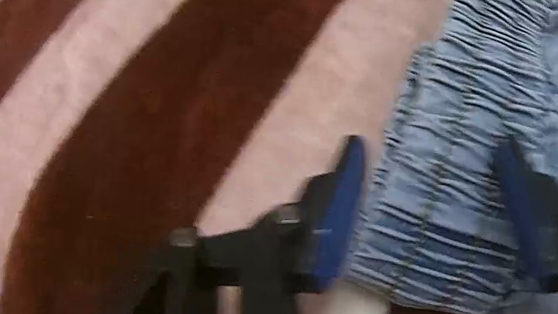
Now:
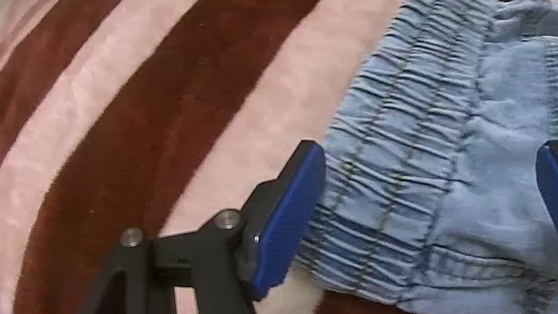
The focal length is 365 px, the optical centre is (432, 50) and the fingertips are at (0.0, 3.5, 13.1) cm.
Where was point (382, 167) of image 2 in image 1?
[472, 170]
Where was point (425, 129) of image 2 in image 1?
[508, 129]
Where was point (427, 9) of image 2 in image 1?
out of view
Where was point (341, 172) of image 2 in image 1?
[430, 175]
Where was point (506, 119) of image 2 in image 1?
out of view
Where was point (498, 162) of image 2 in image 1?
out of view
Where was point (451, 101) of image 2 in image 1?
[529, 96]
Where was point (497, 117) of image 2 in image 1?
out of view
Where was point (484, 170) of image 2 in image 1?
out of view
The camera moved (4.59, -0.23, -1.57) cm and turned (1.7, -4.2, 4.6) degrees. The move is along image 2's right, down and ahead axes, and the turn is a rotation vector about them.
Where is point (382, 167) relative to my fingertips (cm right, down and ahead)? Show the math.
Match in image 1: (472, 170)
Lens distortion: small
Without the rotation = (472, 170) rotated by (-1.7, 4.2, -4.6) degrees = (510, 179)
Disparity in x = 510 - 382 = 128 px
Pixels from centre = 510 - 432 = 78 px
Depth = (focal length * move right - pixels from centre * move ahead) / disparity = (365 * 4.59 - 78 * (-1.57)) / 128 = (1675.35 - (-122.46)) / 128 = 1797.81 / 128 = 14.0 cm
Right of the camera ≈ -2.0 cm
Down from the camera ≈ 4.7 cm
From the fingertips = (right, down, depth) - fingertips = (-2.0, 4.7, 14.0) - (0.0, 3.5, 13.1) = (-2.0, 1.2, 0.9) cm
Is that point where the fingertips would close? maybe
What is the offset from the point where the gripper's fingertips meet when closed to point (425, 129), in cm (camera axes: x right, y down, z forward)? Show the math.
Match in image 1: (508, 129)
Lens distortion: small
Without the rotation = (508, 129) rotated by (-1.7, 4.2, -4.6) degrees = (544, 134)
Disparity in x = 544 - 425 = 119 px
Pixels from centre = 544 - 432 = 112 px
Depth = (focal length * move right - pixels from centre * move ahead) / disparity = (365 * 4.59 - 112 * (-1.57)) / 119 = (1675.35 - (-175.84)) / 119 = 1851.19 / 119 = 15.6 cm
Right of the camera = (x - centre x) * depth / focal length = (425 - 432) * 15.6 / 365 = -0.3 cm
Down from the camera = (y - centre y) * depth / focal length = (129 - 50) * 15.6 / 365 = 3.4 cm
From the fingertips = (right, down, depth) - fingertips = (-0.3, 3.4, 15.6) - (0.0, 3.5, 13.1) = (-0.3, -0.1, 2.5) cm
Is that point where the fingertips would close? no
